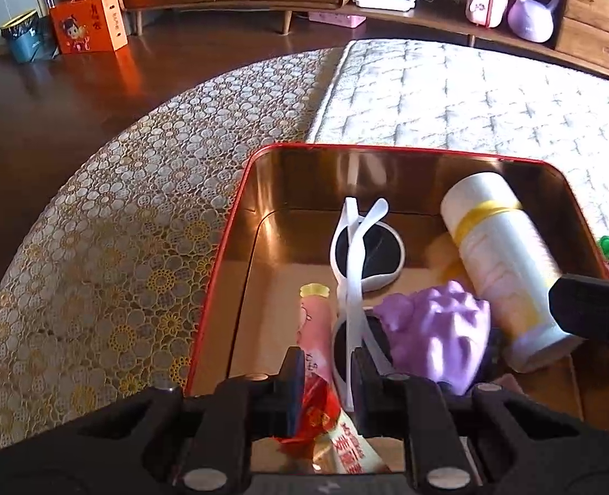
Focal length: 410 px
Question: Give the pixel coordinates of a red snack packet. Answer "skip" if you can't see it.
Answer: (x=318, y=416)

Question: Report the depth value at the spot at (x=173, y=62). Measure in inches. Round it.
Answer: ~63 inches.

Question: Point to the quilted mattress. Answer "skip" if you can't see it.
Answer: (x=470, y=111)

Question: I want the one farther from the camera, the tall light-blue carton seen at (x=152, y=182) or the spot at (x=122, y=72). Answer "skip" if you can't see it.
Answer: skip

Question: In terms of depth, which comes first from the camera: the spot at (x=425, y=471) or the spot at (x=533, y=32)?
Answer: The spot at (x=425, y=471).

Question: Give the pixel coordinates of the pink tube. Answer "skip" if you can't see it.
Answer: (x=313, y=327)

